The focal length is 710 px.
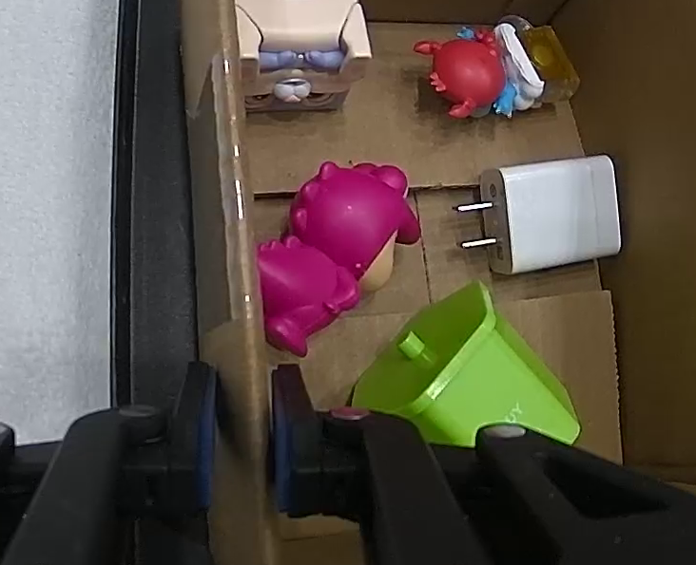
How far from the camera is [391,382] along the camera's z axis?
204 mm

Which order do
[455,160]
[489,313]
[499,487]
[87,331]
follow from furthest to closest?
[455,160]
[87,331]
[489,313]
[499,487]

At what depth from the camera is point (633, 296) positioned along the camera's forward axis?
0.25m

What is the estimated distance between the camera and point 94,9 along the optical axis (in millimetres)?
253

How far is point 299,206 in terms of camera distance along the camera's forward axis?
0.21 metres

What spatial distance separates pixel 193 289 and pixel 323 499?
0.14 m

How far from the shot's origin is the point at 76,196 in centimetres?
23.8

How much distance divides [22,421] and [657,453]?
222mm

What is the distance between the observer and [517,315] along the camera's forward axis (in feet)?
0.82

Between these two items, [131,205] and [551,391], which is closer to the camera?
[551,391]

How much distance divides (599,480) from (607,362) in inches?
7.15

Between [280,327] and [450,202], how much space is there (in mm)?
86

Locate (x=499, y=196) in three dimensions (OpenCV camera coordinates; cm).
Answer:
(5.3, -2.9, 24.4)

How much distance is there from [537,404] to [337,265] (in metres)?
0.07

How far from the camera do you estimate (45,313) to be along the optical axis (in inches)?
8.98

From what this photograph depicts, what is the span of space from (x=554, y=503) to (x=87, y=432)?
2.51 inches

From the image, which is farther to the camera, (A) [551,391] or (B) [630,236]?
(B) [630,236]

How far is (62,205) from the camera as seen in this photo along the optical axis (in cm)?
23.6

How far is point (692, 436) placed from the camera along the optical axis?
8.52 inches

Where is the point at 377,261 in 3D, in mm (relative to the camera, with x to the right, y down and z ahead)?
(9, -6, 218)

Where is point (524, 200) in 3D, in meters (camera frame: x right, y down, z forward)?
(0.062, -0.027, 0.242)

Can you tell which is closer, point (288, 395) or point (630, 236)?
point (288, 395)

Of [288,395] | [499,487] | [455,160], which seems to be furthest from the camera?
[455,160]
